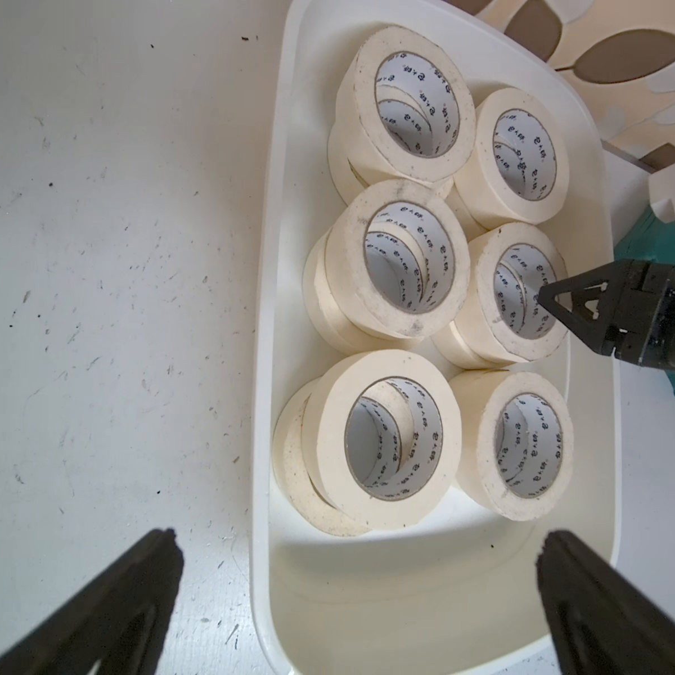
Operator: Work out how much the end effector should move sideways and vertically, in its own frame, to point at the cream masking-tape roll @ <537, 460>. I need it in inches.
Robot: 6 to the right; 7 down
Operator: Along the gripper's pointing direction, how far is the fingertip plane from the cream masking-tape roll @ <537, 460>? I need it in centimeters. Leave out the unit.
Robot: 20
